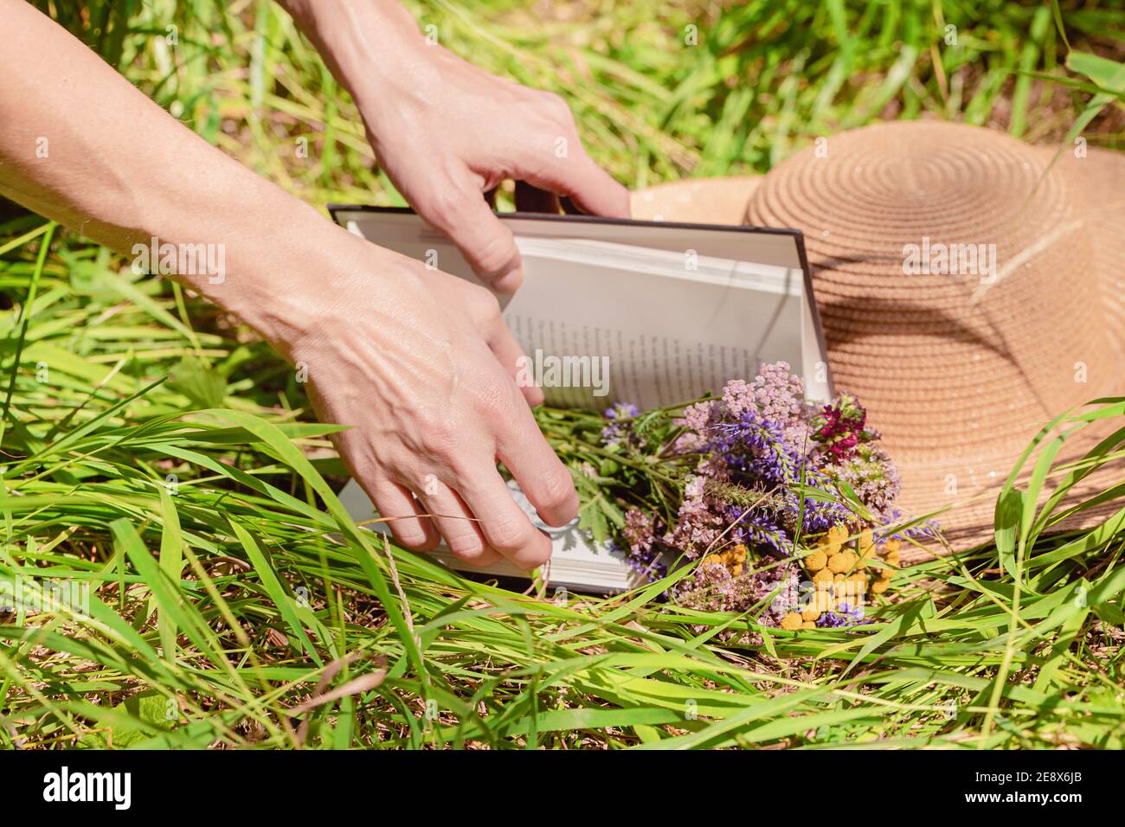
the hat crown width: 16 centimeters
grip width for the bouquet of wildflowers: 10 centimeters
the bouquet of wildflowers distance to camera: 40 centimeters
